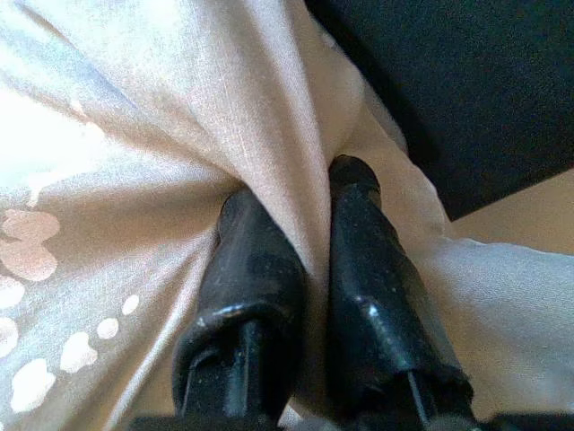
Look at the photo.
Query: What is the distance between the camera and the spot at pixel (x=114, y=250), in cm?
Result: The spot at pixel (x=114, y=250) sits about 8.4 cm away.
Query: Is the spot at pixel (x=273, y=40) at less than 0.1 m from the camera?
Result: Yep.
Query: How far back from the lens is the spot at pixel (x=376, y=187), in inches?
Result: Around 2.8 in.
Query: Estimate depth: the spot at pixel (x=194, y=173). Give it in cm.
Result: Its depth is about 7.6 cm.
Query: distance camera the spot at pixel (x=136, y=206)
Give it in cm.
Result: The spot at pixel (x=136, y=206) sits about 8.0 cm away.
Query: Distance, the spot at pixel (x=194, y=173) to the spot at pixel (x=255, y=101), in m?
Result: It's about 0.023 m.
